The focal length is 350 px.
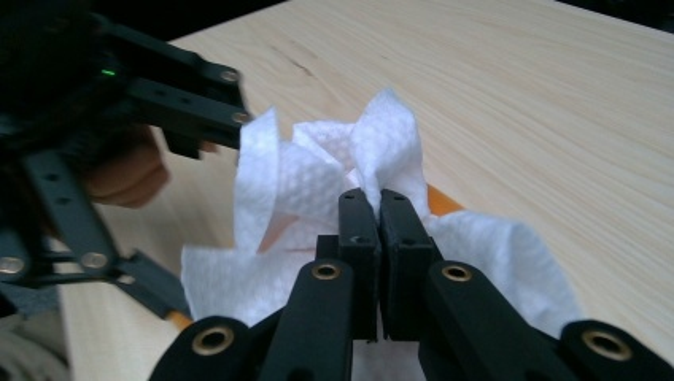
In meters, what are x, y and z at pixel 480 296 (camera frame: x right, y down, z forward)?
(0.025, 0.019, 0.061)

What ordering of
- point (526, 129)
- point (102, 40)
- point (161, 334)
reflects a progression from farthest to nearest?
point (526, 129) > point (161, 334) > point (102, 40)

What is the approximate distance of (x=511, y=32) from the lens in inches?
15.63

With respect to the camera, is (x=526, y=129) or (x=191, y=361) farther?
(x=526, y=129)

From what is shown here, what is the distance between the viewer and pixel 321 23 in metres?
0.453

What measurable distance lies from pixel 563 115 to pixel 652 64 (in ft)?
0.432

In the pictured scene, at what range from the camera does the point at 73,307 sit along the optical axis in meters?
0.212

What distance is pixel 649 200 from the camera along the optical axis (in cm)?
23.2

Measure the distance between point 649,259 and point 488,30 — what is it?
303mm

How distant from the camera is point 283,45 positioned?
0.418 meters

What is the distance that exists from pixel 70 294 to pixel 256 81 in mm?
251

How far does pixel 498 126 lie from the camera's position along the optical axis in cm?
29.3

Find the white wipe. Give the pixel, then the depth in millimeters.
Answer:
[318,191], 112 millimeters

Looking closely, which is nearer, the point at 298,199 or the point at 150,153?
the point at 298,199

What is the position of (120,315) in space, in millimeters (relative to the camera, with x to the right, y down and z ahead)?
(-130, 75, 206)

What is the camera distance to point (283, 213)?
109 millimetres

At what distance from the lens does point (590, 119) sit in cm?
28.9

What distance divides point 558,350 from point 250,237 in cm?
8.4
